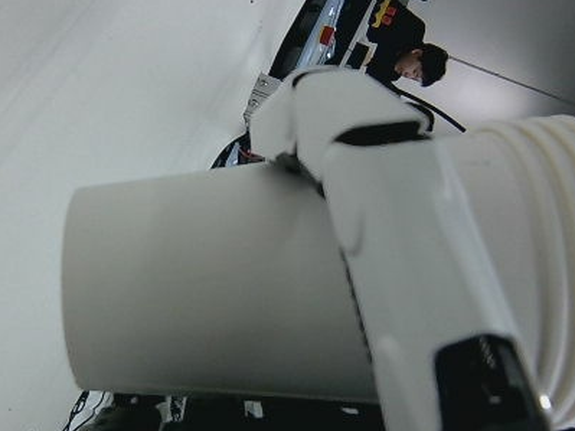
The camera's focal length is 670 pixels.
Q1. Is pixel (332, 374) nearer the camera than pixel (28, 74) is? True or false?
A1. True

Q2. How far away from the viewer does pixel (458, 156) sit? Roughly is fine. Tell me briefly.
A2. Roughly 13 centimetres.

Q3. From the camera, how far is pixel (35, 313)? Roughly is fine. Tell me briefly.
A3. 41 centimetres or so.

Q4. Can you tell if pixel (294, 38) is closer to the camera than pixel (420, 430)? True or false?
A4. False

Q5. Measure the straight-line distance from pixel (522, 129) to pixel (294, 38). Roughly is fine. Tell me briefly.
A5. Roughly 86 centimetres in a straight line.

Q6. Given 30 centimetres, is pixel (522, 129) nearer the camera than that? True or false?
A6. True

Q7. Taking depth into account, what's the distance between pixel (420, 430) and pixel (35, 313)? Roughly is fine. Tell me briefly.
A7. The distance is about 37 centimetres.

